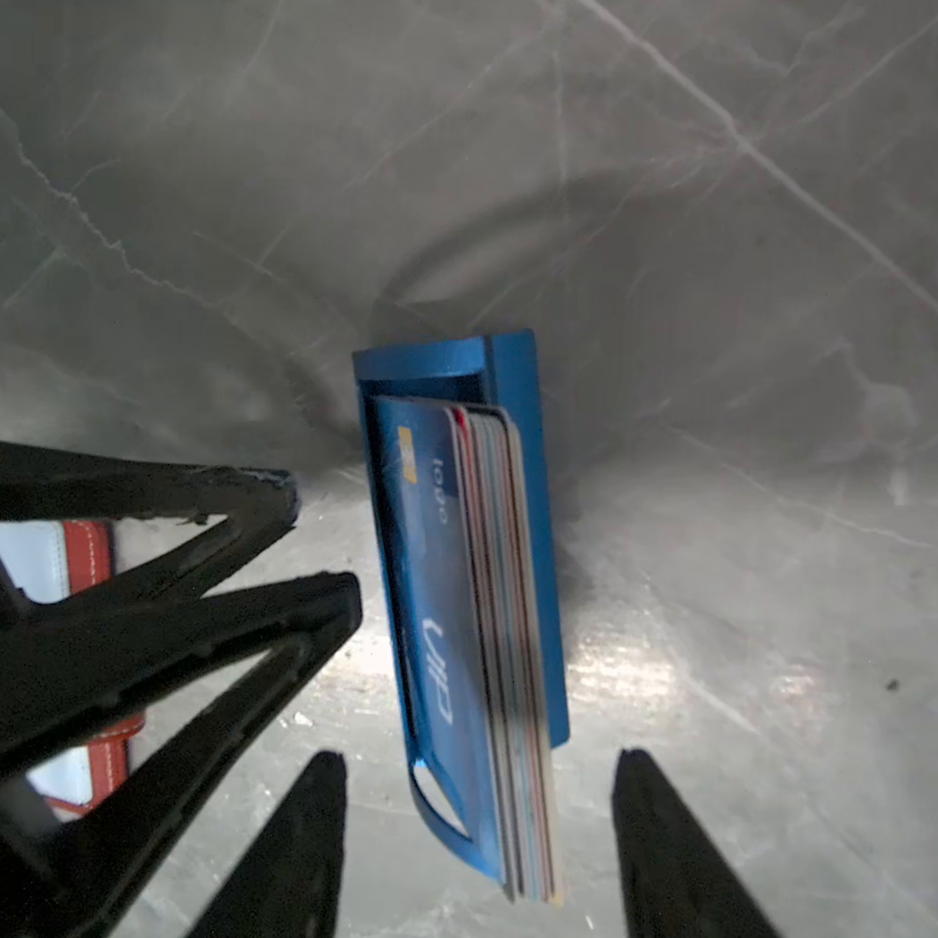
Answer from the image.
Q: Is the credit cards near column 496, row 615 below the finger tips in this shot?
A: no
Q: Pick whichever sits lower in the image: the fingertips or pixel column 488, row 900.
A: pixel column 488, row 900
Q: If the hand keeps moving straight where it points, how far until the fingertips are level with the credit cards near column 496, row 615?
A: approx. 2.2 cm
